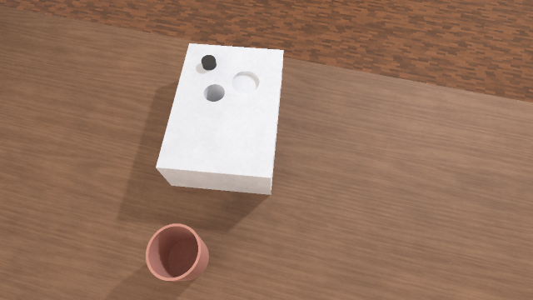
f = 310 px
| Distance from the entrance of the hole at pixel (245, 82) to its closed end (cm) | 0.6 |
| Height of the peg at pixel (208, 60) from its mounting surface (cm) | 1.0 |
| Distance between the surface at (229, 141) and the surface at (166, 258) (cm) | 17.3 |
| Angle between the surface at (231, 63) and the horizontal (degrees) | 0 |
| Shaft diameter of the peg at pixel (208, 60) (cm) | 2.1 |
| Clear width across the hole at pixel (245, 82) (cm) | 4.0 |
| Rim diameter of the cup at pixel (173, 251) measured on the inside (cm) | 5.6 |
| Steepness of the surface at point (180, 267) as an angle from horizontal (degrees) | 0 |
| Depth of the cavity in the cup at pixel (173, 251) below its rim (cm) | 6.6 |
